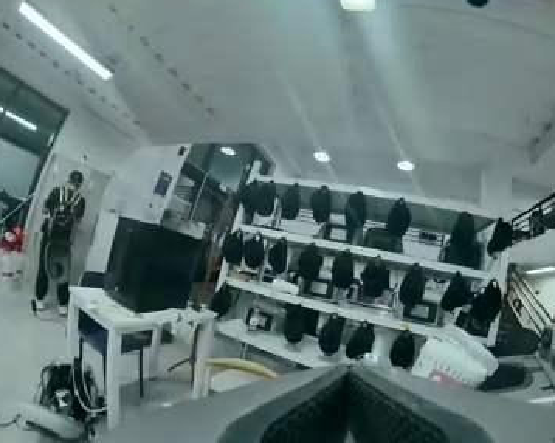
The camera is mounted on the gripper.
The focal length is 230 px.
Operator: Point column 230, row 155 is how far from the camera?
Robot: I'd say 6.43 meters.
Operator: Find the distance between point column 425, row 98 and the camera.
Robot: It's roughly 1.66 meters from the lens.
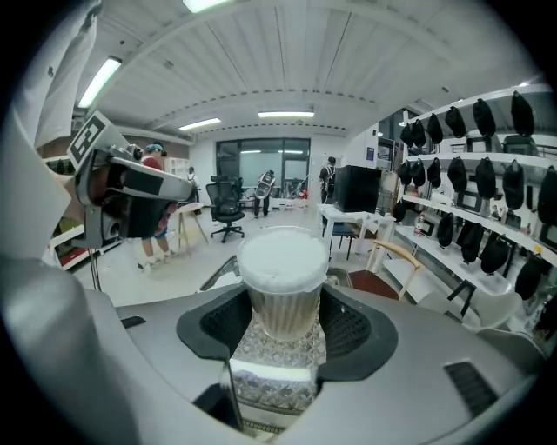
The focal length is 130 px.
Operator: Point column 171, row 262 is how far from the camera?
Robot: I'd say 1.51 meters.
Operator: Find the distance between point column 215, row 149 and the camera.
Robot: It's roughly 4.20 meters from the lens.
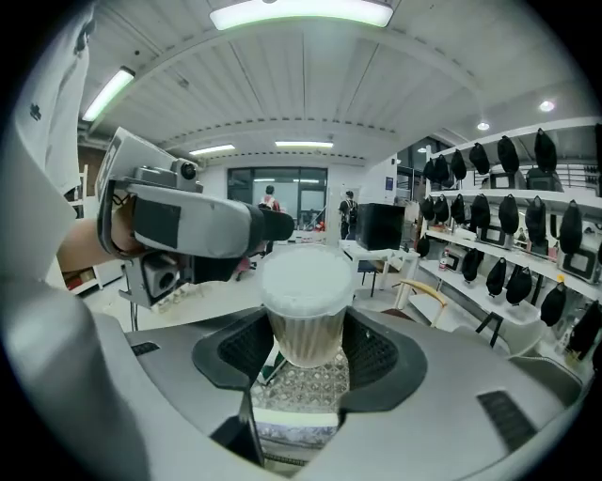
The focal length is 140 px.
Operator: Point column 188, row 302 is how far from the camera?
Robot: I'd say 1.41 meters.
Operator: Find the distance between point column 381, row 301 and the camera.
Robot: It's roughly 1.66 meters from the lens.
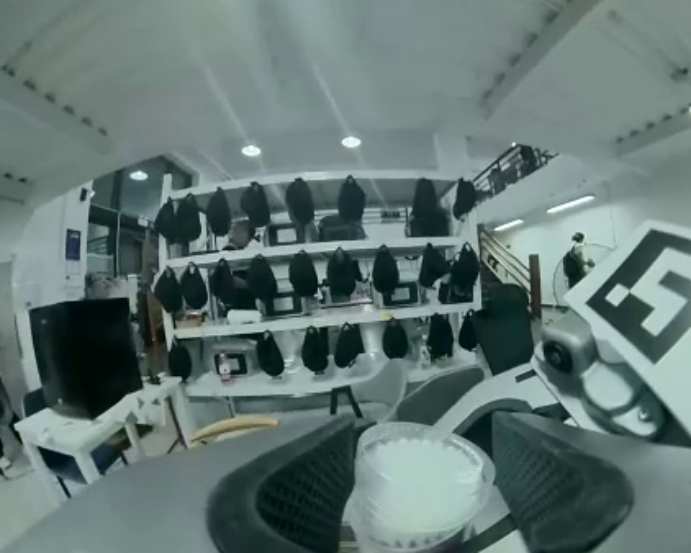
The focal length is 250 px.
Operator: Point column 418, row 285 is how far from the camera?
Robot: I'd say 1.52 meters.
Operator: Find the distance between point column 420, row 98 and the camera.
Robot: It's roughly 1.92 meters from the lens.
